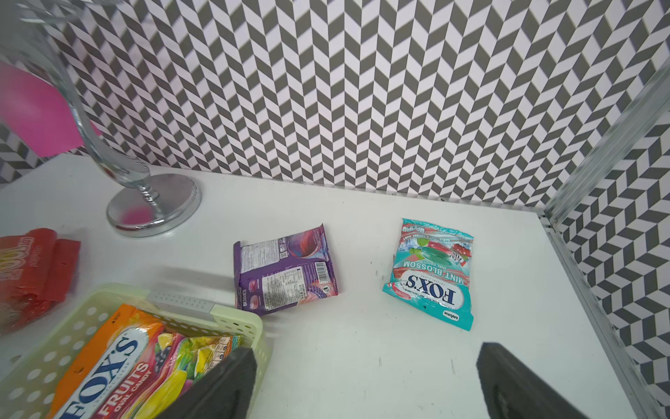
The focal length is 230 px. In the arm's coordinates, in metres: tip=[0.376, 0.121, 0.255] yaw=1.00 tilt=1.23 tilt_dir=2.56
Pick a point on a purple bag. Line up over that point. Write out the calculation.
Purple bag: pixel (287, 269)
Going straight down, the gripper lands: below the picture
Gap right in the picture ≈ -0.096 m
Gap up in the picture ≈ 0.176 m
Picture right, in the arm's axes = (cos(yaw), sin(yaw)) = (cos(1.00), sin(1.00)) = (0.540, 0.841)
Picture up, in the arm's axes = (-sin(yaw), cos(yaw)) = (-0.841, 0.540)
Move = gap right · picture right + gap up · picture up = -0.096 · (0.540, 0.841) + 0.176 · (-0.841, 0.540) = (-0.200, 0.014) m
Goal = tip + move = (0.376, 0.121) + (-0.200, 0.014) = (0.176, 0.135) m
Length of the move = √((-0.200)² + 0.014²) = 0.200 m
Lined up before the move (within 0.02 m)? 0.200 ≥ 0.02, so no
